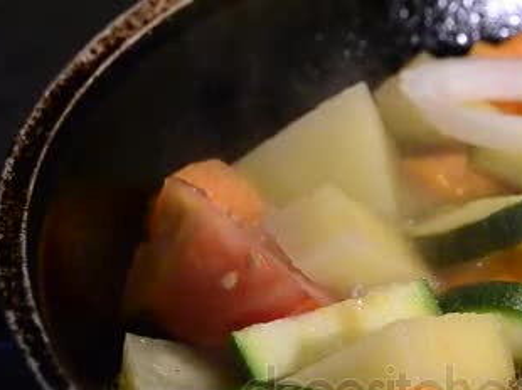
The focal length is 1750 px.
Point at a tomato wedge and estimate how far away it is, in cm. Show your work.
Position in the image: (211, 273)
Opposite edges: (138, 249), (319, 306)
Span in the image = sqrt((319 - 138)^2 + (306 - 249)^2) = 190 px
Real span: about 4.2 cm
Distance = focal length * real span / span in the image = 1750 * 4.2 / 190 = 38.7 cm
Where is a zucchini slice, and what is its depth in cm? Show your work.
Position in the image: (327, 330)
Opposite edges: (239, 360), (433, 293)
Span in the image = sqrt((433 - 239)^2 + (360 - 293)^2) = 205 px
Real span: about 4.3 cm
Distance = focal length * real span / span in the image = 1750 * 4.3 / 205 = 36.7 cm
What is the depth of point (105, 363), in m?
0.382
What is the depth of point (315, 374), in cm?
36.2
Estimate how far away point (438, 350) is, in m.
0.360
